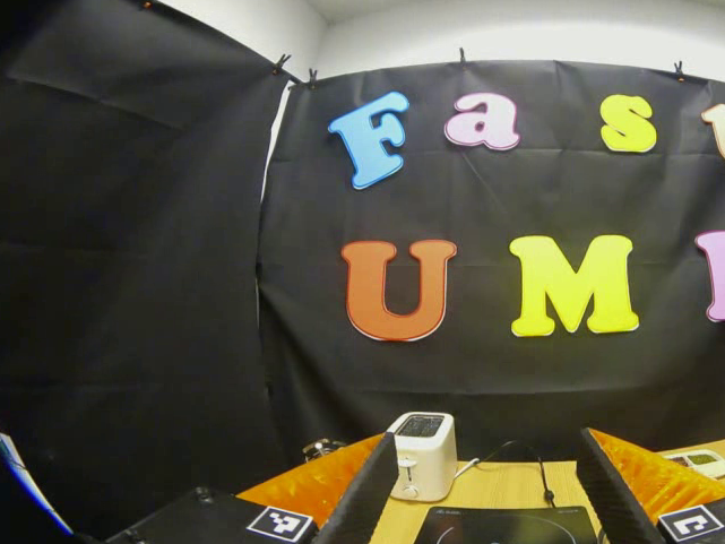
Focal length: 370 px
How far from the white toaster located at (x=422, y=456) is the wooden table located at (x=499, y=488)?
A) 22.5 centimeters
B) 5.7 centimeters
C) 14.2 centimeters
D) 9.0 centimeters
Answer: A
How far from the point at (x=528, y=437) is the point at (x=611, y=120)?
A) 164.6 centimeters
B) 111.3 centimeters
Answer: B
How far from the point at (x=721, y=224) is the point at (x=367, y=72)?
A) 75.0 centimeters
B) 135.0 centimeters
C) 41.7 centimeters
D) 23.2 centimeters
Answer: B
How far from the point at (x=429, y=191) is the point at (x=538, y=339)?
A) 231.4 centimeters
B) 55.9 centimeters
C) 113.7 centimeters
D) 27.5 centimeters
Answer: B
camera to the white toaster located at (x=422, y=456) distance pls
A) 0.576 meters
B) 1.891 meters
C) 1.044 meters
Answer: A
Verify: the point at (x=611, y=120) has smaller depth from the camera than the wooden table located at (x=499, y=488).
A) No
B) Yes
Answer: A
